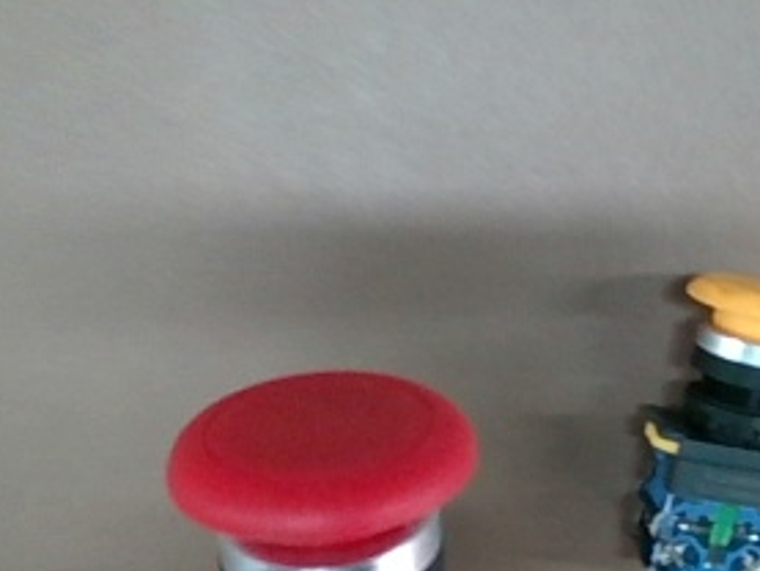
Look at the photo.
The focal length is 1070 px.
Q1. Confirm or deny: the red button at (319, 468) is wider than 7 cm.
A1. No.

